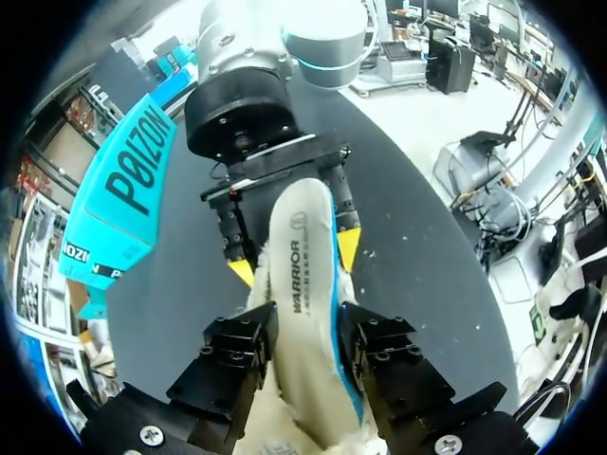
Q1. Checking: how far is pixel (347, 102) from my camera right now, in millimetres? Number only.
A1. 282

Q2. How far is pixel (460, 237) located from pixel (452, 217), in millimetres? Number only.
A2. 24

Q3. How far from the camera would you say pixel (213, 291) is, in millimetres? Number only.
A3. 204

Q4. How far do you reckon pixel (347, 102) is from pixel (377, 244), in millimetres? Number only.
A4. 249

